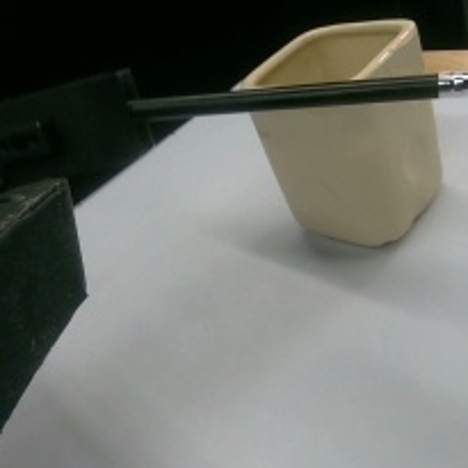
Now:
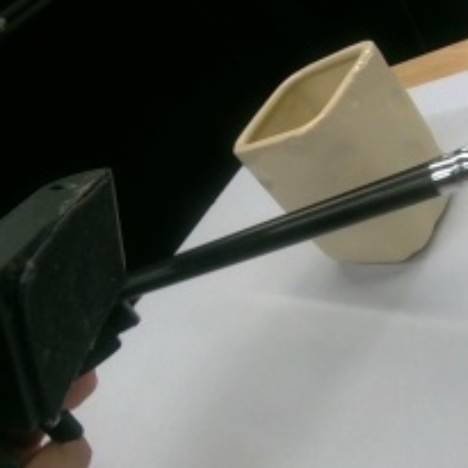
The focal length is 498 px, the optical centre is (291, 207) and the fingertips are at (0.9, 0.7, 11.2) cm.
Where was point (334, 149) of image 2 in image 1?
[350, 119]
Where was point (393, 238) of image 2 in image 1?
[376, 222]
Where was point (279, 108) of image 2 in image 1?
[294, 59]
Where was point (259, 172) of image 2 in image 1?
[260, 120]
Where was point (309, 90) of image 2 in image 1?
[327, 50]
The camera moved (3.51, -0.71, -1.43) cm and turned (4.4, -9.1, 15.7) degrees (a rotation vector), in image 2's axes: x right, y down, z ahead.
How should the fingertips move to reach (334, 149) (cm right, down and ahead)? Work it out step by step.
Match in image 1: (350, 119)
Lens distortion: small
With the camera's turn undone = (350, 119) rotated by (-4.4, 9.1, -15.7) degrees = (409, 132)
Parallax in x = 409 - 334 = 75 px
Pixels from centre = 409 - 291 = 118 px
Depth = (focal length · move right - pixels from centre · move ahead) / parallax = (498 · 3.51 - 118 · (-1.43)) / 75 = (1747.98 - (-168.74)) / 75 = 1916.72 / 75 = 25.6 cm
Right of the camera = (x - centre x) · depth / focal length = (334 - 291) · 25.6 / 498 = 2.2 cm
Down from the camera = (y - centre y) · depth / focal length = (149 - 207) · 25.6 / 498 = -3.0 cm
From the fingertips = (right, down, depth) - fingertips = (2.2, -3.0, 25.6) - (0.9, 0.7, 11.2) = (1.3, -3.7, 14.4) cm
Between the fingers? no
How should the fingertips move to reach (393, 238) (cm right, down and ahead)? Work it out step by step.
Match in image 1: (376, 222)
Lens distortion: small
With the camera's turn undone = (376, 222) rotated by (-4.4, 9.1, -15.7) degrees = (466, 226)
Parallax in x = 466 - 393 = 73 px
Pixels from centre = 466 - 291 = 175 px
Depth = (focal length · move right - pixels from centre · move ahead) / parallax = (498 · 3.51 - 175 · (-1.43)) / 73 = (1747.98 - (-250.25)) / 73 = 1998.23 / 73 = 27.4 cm
Right of the camera = (x - centre x) · depth / focal length = (393 - 291) · 27.4 / 498 = 5.6 cm
Down from the camera = (y - centre y) · depth / focal length = (238 - 207) · 27.4 / 498 = 1.7 cm
From the fingertips = (right, down, depth) - fingertips = (5.6, 1.7, 27.4) - (0.9, 0.7, 11.2) = (4.7, 1.0, 16.2) cm
Between the fingers? no
